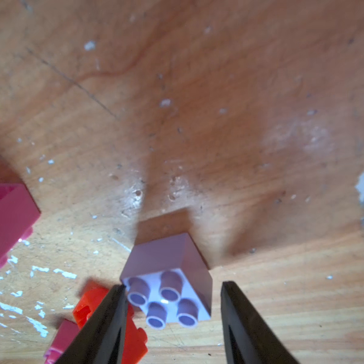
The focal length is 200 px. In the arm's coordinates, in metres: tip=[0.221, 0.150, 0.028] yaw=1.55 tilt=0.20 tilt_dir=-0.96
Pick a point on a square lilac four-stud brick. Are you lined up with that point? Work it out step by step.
Square lilac four-stud brick: pixel (166, 268)
Spot straight below the gripper: (175, 293)
Error right in the picture ≈ -0.004 m
Error up in the picture ≈ 0.020 m
Picture right, in the arm's axes = (cos(yaw), sin(yaw)) = (cos(1.55), sin(1.55)) = (0.021, 1.000)
Picture up, in the arm's axes = (-sin(yaw), cos(yaw)) = (-1.000, 0.021)
Move = error right · picture right + error up · picture up = -0.004 · (0.021, 1.000) + 0.020 · (-1.000, 0.021) = (-0.020, -0.004) m
New position = tip + move = (0.221, 0.150) + (-0.020, -0.004) = (0.201, 0.146) m
Length of the move = √((-0.020)² + (-0.004)²) = 0.02040 m
Lined up (within 0.02 m)? 0.02040 ≥ 0.02, so no
